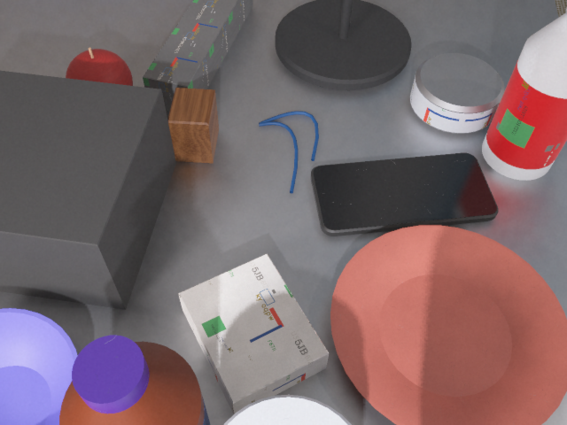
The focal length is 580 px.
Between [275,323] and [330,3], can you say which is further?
[330,3]

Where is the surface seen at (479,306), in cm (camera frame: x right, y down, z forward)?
(15.0, 7.2, 44.5)

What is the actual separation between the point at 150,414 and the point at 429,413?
0.207m

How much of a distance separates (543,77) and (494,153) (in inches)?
3.76

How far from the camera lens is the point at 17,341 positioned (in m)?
0.410

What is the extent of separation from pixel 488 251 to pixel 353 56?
258mm

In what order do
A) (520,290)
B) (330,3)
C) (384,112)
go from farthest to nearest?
(330,3), (384,112), (520,290)

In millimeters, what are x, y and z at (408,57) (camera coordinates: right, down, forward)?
(132, -164, 613)

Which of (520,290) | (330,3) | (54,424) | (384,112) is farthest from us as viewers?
(330,3)

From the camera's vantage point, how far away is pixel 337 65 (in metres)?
0.595

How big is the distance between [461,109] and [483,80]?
0.155 ft

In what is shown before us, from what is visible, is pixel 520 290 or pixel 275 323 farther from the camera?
pixel 520 290

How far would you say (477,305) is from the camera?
1.462 ft

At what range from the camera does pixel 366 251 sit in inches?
17.96

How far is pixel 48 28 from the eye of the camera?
64.5cm

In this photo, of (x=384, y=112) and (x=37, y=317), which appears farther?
(x=384, y=112)

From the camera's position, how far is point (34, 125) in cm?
43.2

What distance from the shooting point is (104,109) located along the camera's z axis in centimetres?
44.3

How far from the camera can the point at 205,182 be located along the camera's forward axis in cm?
51.8

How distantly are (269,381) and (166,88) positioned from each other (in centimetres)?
29.7

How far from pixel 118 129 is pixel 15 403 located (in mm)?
204

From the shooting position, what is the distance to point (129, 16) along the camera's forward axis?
0.661 meters

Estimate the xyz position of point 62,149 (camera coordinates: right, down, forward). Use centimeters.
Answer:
(-15.9, -4.6, 41.8)
